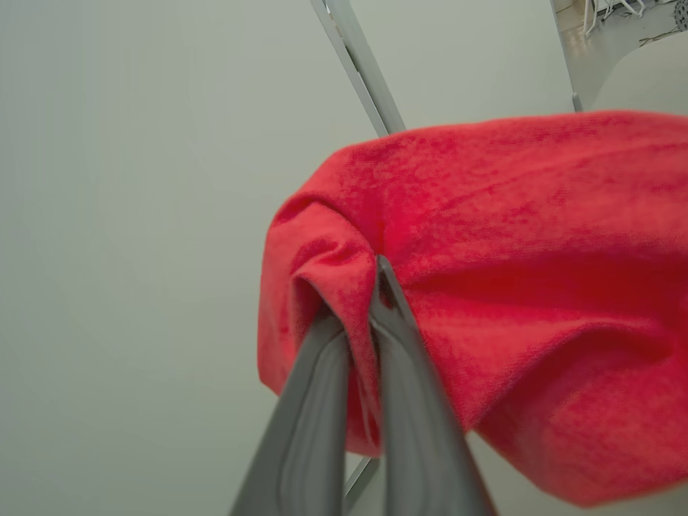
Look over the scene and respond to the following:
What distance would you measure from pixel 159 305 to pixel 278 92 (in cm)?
36.5

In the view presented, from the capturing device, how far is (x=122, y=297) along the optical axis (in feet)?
1.451

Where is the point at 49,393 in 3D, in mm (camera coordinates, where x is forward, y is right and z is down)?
(403, -343, 158)

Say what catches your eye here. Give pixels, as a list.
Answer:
- red fabric (575, 300)

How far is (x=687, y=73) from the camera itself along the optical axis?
2.246ft

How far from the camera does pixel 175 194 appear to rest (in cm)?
46.8

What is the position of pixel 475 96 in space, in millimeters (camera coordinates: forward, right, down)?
(850, 333, -409)

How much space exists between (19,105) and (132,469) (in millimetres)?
461

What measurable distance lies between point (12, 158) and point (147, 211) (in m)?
0.144

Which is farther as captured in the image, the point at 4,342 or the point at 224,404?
the point at 224,404

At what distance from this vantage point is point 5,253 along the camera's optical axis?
36.7 centimetres

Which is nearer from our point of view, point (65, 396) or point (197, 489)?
point (65, 396)

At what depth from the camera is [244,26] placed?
501mm

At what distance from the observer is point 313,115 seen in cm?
58.9

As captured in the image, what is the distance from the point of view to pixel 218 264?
0.512 meters

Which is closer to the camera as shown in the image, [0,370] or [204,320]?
[0,370]

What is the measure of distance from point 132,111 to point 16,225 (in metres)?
0.184

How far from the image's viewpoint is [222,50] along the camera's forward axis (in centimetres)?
48.6
